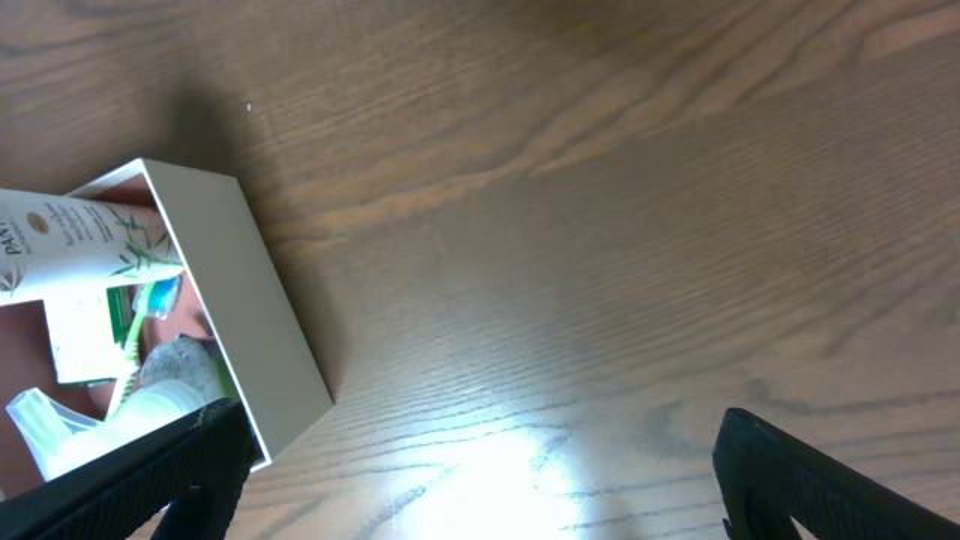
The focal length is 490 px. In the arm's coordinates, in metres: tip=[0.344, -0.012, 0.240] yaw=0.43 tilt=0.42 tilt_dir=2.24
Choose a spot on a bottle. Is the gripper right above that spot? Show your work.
Bottle: at (78, 242)
Spot straight below the gripper: (515, 309)
Offset right in the image ≈ -0.226 m
Offset up in the image ≈ 0.043 m
Image right, in the arm's axes = (cos(yaw), sin(yaw)) = (cos(0.43), sin(0.43)) = (0.909, 0.417)
Image up, in the arm's axes = (-sin(yaw), cos(yaw)) = (-0.417, 0.909)
Move = offset right × image right + offset up × image up = -0.226 × (0.909, 0.417) + 0.043 × (-0.417, 0.909) = (-0.223, -0.055) m
Goal = tip + move = (0.344, -0.012) + (-0.223, -0.055) = (0.121, -0.067) m
Length of the move = √((-0.223)² + (-0.055)²) = 0.230 m
Lined up (within 0.02 m)? 0.230 ≥ 0.02, so no
